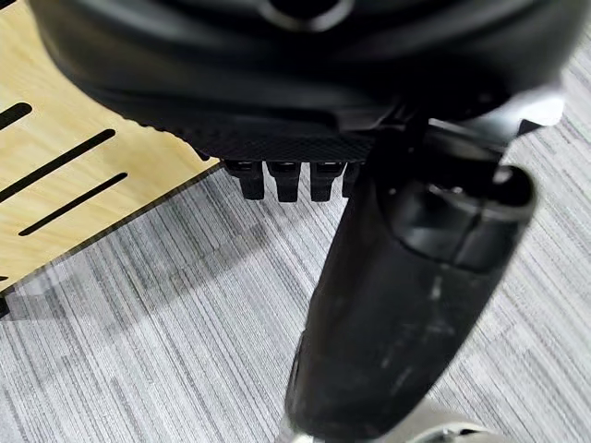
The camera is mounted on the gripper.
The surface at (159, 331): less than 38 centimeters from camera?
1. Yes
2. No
2
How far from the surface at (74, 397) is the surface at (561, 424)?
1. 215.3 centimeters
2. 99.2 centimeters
2
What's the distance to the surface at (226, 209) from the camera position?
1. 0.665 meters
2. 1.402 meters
1
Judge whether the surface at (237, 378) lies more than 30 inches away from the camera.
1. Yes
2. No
2
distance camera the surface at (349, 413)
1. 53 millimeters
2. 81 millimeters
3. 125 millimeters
2
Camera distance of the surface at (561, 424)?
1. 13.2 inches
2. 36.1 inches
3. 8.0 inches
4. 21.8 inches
4
